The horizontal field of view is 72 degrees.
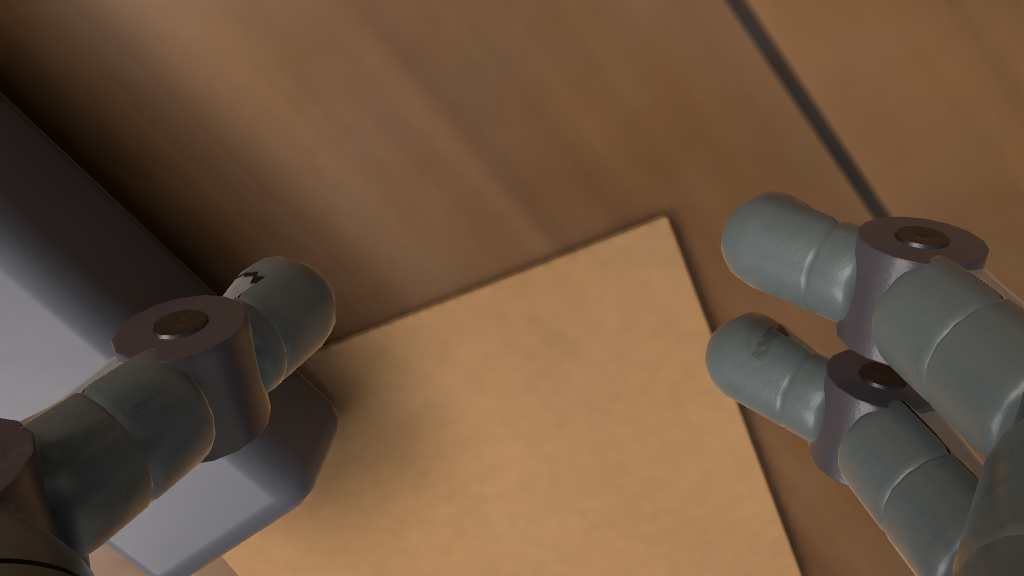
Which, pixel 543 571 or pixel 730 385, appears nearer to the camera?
pixel 730 385

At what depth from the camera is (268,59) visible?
5.87 inches

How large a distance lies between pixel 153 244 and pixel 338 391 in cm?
5.7

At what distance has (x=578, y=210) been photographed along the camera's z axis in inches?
6.40

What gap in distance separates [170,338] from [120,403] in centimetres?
1.3

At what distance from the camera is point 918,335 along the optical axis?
8.5 centimetres

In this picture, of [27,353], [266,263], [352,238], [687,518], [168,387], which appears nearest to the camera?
[168,387]

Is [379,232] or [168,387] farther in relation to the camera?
[379,232]

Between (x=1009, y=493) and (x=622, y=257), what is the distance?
0.110 metres

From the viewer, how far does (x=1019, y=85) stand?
0.147 meters

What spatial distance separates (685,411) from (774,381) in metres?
0.072

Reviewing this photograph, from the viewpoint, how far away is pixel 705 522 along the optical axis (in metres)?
0.202

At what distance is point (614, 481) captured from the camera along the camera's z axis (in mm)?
196

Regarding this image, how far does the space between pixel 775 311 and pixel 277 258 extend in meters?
0.117

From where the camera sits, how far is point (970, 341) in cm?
7.9

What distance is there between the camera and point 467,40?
146 mm

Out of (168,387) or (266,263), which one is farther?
(266,263)

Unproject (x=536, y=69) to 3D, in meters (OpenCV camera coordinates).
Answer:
(0.005, -0.046, 0.148)

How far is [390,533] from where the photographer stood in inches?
8.21

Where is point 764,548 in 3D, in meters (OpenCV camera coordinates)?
(0.074, 0.076, 0.206)

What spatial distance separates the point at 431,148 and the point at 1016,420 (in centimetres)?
11.8

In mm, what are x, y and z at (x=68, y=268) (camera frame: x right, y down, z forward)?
(-86, -4, 137)

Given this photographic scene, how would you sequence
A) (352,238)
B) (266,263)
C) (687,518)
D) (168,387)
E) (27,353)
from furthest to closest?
(687,518) > (352,238) > (27,353) > (266,263) > (168,387)
